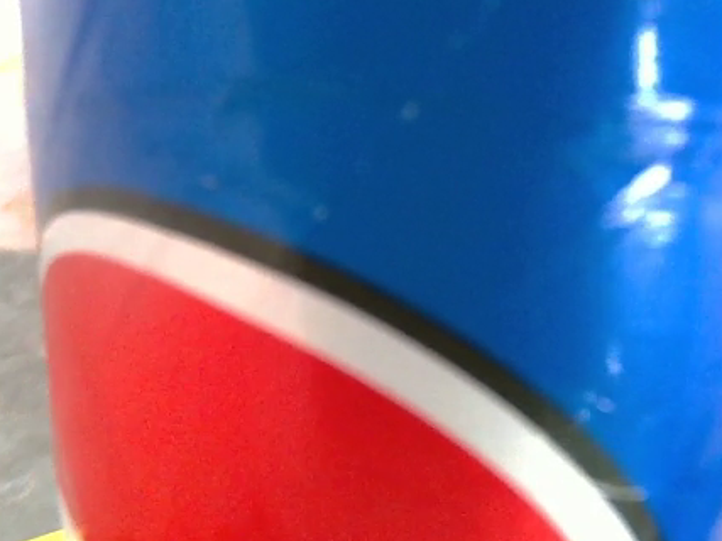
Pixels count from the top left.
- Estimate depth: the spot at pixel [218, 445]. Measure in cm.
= 5.2
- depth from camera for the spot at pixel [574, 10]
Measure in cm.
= 4.8
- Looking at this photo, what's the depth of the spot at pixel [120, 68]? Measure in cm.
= 5.4
